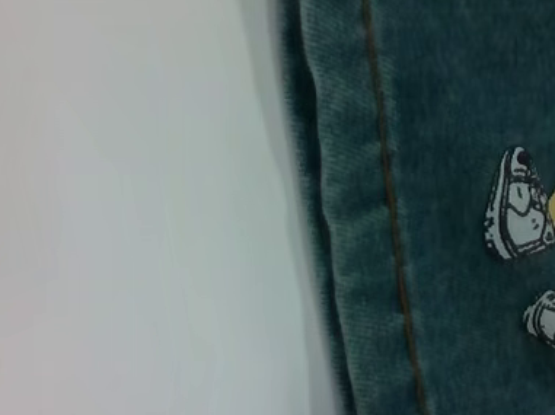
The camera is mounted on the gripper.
From where this photo was taken, how far away is pixel (x=466, y=18)?
19.8cm
Of pixel (x=399, y=342) and pixel (x=25, y=274), which sits deeper in the scene?
pixel (x=399, y=342)
What depth does the camera see pixel (x=353, y=414) at?
18.4cm
